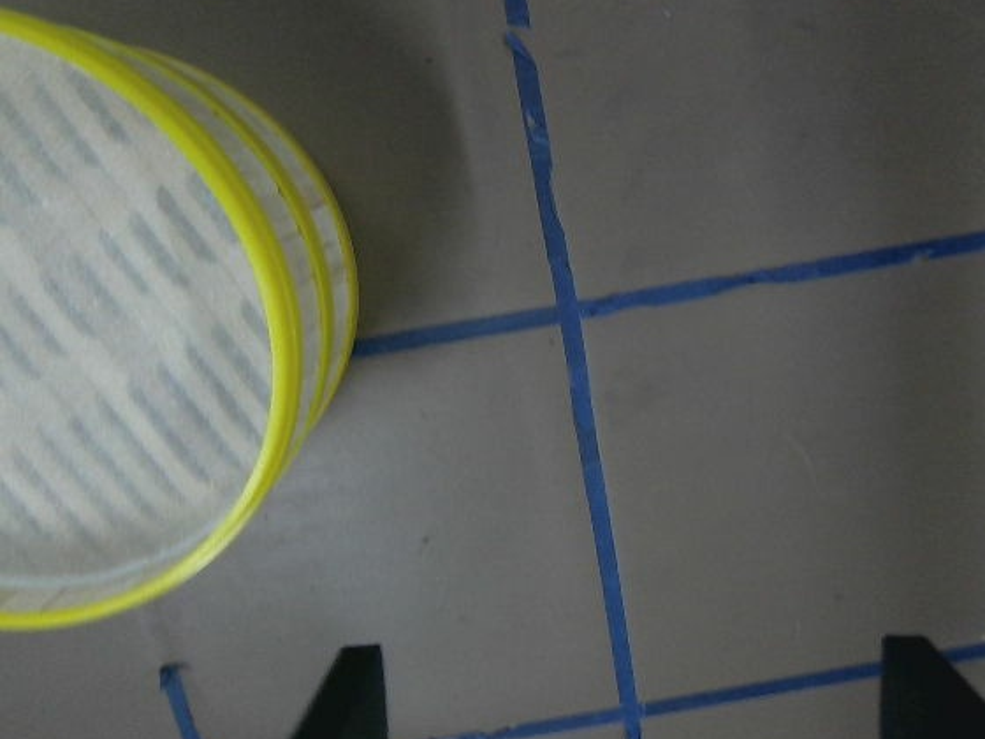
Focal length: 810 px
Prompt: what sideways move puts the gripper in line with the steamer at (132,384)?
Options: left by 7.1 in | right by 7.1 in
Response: left by 7.1 in

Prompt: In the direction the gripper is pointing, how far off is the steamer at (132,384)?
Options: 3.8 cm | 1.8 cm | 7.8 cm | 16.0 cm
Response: 16.0 cm

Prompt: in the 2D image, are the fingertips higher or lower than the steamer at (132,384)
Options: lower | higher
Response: lower

